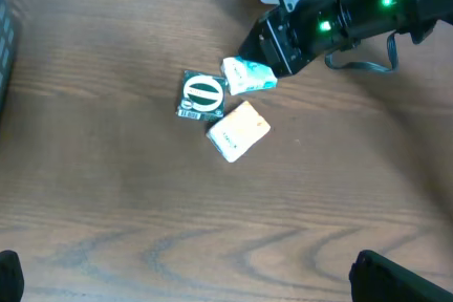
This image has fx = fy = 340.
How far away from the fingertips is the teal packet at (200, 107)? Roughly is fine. 15 inches
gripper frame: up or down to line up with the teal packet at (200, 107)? down
